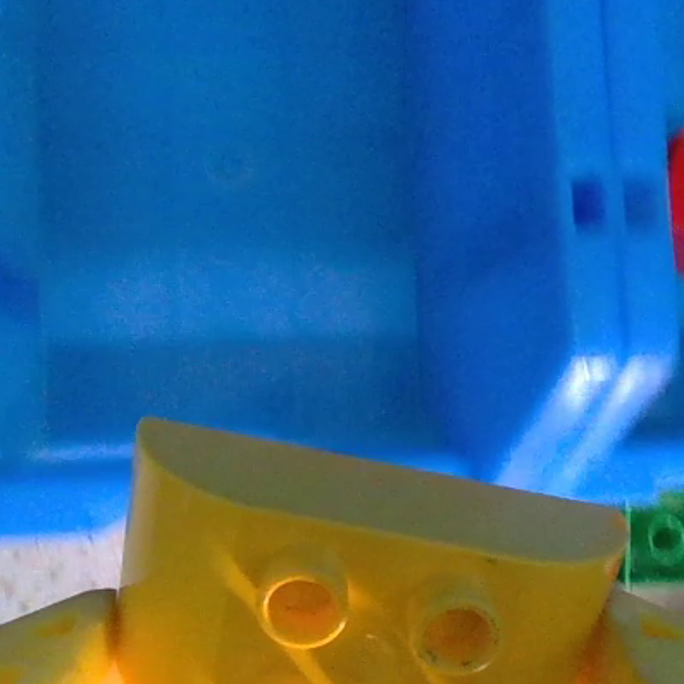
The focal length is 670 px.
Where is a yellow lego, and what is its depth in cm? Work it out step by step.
Pixel: (329, 609)
Edge pixels: (123, 574), (579, 664)
Span in pixels = √((579 − 123)² + (664 − 574)²) = 465 px
Real span ≈ 5.6 cm
Distance from the camera = focal length × real span / span in pixels = 670 × 5.6 / 465 = 8.1 cm
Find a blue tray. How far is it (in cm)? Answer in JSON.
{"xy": [295, 209], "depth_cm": 22.8}
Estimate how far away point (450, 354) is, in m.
0.20
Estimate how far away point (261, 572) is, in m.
0.08
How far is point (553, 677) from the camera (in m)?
0.08
